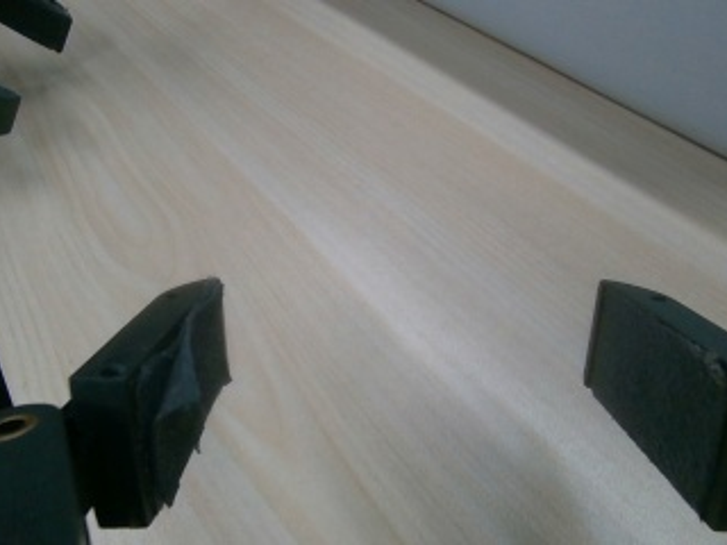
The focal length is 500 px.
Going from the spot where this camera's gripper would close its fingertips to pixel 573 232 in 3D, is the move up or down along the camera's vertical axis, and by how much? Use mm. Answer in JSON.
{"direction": "up", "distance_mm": 20}

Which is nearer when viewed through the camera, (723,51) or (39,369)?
(723,51)

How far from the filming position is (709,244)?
0.515 feet

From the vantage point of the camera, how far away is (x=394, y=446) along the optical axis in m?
0.137

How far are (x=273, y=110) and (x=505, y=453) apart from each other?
0.174 m

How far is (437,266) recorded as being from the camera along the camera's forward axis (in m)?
0.167

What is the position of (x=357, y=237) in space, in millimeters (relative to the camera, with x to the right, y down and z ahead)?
(-2, -13, 179)

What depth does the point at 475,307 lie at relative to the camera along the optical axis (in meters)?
0.157

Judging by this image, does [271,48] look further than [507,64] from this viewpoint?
Yes

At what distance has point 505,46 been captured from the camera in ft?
0.741

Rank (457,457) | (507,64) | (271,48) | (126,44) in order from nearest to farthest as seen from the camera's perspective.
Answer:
(457,457)
(507,64)
(271,48)
(126,44)

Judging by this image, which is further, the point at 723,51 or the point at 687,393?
the point at 723,51

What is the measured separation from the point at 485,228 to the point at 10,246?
7.58 inches

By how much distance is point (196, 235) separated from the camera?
19.2 cm

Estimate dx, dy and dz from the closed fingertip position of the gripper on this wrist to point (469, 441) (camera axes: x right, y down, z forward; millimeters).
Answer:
(21, 40, 23)

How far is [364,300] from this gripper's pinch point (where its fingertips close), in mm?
52

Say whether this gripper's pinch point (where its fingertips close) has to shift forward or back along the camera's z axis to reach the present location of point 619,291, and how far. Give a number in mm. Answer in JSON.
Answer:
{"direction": "back", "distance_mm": 24}

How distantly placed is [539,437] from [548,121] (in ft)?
0.409

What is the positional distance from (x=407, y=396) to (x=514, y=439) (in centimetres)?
3.1

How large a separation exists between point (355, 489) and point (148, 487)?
0.252ft

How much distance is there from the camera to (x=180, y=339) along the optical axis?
0.075 m

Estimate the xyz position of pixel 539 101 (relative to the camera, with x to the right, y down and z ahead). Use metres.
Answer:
(0.072, -0.071, 0.203)

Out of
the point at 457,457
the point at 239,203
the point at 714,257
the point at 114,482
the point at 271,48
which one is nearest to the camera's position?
the point at 114,482

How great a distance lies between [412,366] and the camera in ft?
0.490

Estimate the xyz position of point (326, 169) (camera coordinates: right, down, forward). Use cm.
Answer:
(-1.5, -4.2, 20.0)

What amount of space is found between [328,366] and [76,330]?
95 millimetres

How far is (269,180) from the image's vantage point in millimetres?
202
